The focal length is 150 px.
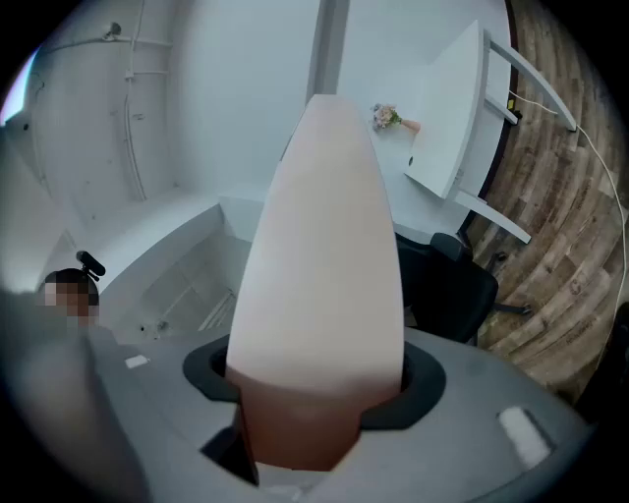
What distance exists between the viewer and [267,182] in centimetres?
108.6

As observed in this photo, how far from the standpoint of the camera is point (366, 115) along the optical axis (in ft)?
2.486

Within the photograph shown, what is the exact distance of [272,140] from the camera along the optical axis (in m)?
0.883

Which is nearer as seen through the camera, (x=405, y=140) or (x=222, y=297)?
(x=405, y=140)

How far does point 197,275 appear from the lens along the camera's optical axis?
2.053 m

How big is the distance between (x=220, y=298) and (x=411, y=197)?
3.471m

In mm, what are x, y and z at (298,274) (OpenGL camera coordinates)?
(-7, -12, -67)

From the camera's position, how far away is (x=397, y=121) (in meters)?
0.669

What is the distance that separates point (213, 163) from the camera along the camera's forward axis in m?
1.087

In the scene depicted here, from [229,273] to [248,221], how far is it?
1619 millimetres

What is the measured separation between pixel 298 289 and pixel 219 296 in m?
3.364

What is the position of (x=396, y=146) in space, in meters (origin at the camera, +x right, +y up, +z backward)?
(0.575, 0.718, -0.834)

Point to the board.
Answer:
[323,246]

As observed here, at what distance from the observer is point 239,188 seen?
1.179m

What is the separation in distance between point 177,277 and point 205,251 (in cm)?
62.6

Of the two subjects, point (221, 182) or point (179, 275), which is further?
point (179, 275)

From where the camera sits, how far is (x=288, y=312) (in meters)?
0.061

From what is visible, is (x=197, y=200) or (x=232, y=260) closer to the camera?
(x=197, y=200)
